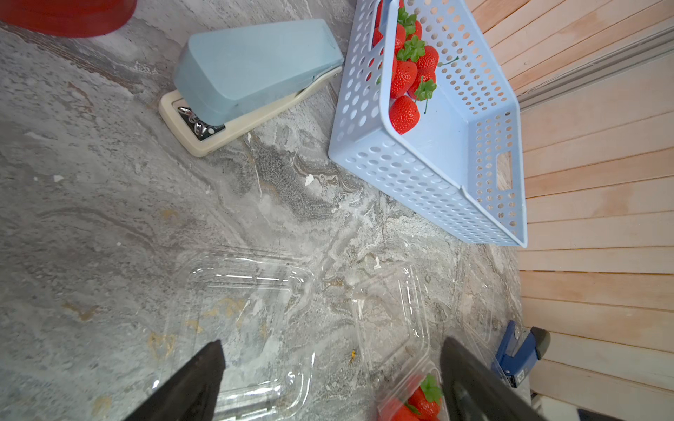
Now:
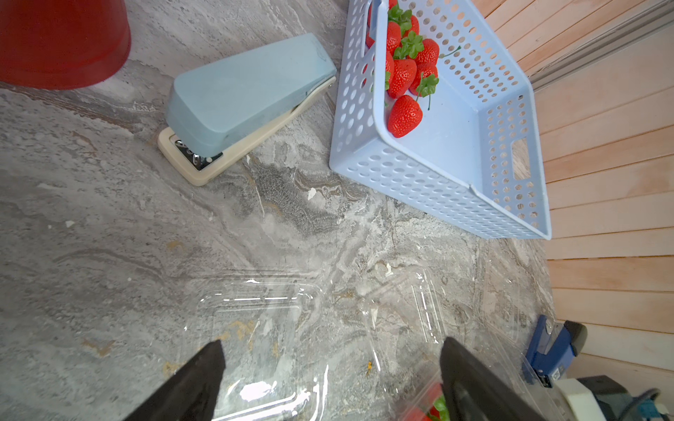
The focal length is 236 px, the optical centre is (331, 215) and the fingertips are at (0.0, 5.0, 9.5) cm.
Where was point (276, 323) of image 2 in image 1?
[266, 304]
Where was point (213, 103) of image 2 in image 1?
[226, 68]
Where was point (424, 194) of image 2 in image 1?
[416, 192]
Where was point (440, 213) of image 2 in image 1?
[429, 213]
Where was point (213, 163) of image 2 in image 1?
[215, 135]
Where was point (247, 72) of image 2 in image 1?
[260, 44]
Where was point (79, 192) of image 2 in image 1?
[71, 146]
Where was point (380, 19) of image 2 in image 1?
[391, 15]
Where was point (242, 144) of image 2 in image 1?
[245, 120]
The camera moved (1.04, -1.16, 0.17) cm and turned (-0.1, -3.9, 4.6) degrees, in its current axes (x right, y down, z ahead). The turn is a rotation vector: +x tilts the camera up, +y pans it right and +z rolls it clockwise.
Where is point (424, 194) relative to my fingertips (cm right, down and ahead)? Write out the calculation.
Match in image 1: (416, 192)
Lens distortion: small
With the camera's turn undone = (416, 192) rotated by (0.1, 3.9, -4.6) degrees = (432, 183)
Shift in y = 183 − 194 = -11 px
Pixels from centre = 183 − 215 = -32 px
Depth = (focal length × move down − pixels from centre × move ahead) / shift = (236 × (-1.16) − (-32) × 0.17) / (-11) = (-273.76 − (-5.44)) / (-11) = -268.32 / (-11) = 24.4 cm
Right of the camera ≈ 9.7 cm
Down from the camera ≈ -2.0 cm
From the fingertips = (right, down, depth) − fingertips = (9.7, -2.0, 24.4) − (0.0, 5.0, 9.5) = (9.7, -7.0, 14.9) cm
Would the fingertips close on that exact spot? no
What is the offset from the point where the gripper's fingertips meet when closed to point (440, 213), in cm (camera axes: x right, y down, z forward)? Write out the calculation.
Match in image 1: (429, 213)
Lens distortion: small
With the camera's turn undone = (429, 213) rotated by (0.1, 3.9, -4.6) degrees = (448, 204)
Shift in y = 204 − 213 = -9 px, too small to triangulate
Estimated depth ≈ 29.9 cm
Right of the camera = (x − centre x) × depth / focal length = (440 − 331) × 29.9 / 236 = 13.8 cm
Down from the camera = (y − centre y) × depth / focal length = (213 − 215) × 29.9 / 236 = -0.3 cm
From the fingertips = (right, down, depth) − fingertips = (13.8, -0.3, 29.9) − (0.0, 5.0, 9.5) = (13.8, -5.3, 20.4) cm
Would the fingertips close on that exact spot? no
